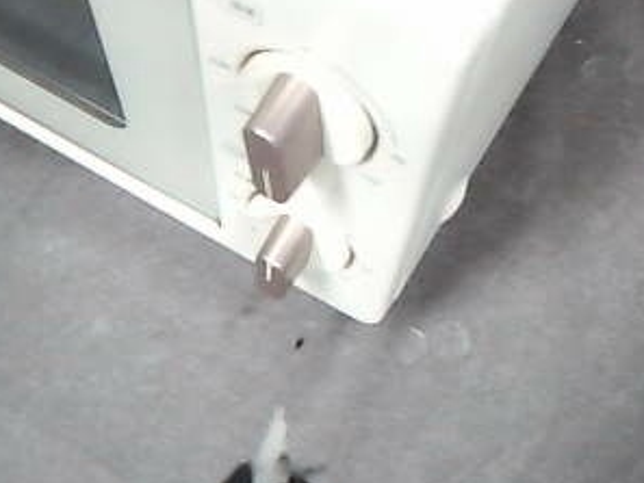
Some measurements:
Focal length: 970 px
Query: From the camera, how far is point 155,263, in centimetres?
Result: about 37.9 cm
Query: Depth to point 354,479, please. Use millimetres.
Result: about 351 mm
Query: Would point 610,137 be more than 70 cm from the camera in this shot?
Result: no
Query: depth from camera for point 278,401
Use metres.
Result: about 0.361 m
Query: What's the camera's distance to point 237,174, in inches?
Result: about 11.6 in
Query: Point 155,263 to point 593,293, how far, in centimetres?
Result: about 16.9 cm
